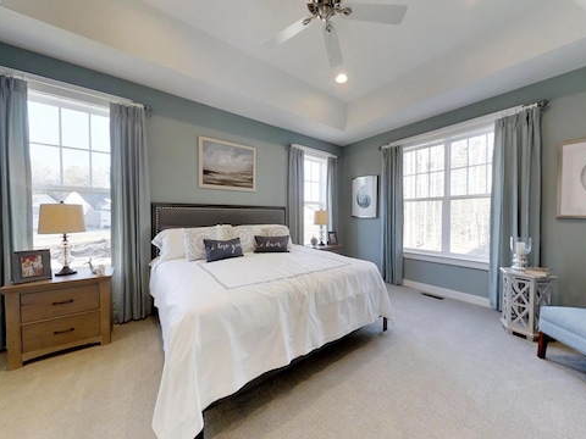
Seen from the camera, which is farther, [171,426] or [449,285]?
[449,285]

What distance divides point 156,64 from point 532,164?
4333mm

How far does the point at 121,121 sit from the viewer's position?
2959 millimetres

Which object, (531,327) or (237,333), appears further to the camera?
(531,327)

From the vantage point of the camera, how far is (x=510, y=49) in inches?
93.6

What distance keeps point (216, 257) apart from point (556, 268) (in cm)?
386

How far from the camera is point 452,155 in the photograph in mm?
3624

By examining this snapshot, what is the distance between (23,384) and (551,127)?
5457mm

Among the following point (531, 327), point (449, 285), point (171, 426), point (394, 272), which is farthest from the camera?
point (394, 272)

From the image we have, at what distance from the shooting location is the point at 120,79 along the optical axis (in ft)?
9.86

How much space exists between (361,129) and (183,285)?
3.83 metres

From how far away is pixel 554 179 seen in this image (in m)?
2.59

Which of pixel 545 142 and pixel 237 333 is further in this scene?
pixel 545 142

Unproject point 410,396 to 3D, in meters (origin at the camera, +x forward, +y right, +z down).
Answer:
(1.66, 0.84, 1.25)

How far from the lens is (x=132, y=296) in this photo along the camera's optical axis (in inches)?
119

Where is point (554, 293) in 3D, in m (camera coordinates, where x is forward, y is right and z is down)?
(2.61, 3.03, 0.85)

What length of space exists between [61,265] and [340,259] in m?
3.02

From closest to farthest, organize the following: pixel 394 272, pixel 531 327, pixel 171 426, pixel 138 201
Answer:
1. pixel 171 426
2. pixel 531 327
3. pixel 138 201
4. pixel 394 272

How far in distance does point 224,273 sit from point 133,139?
209cm

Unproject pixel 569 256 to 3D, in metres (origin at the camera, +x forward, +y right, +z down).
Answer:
(2.51, 3.08, 0.42)

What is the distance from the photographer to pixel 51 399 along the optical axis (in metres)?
1.78

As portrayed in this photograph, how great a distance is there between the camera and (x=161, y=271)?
2486mm

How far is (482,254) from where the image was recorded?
3.31 meters
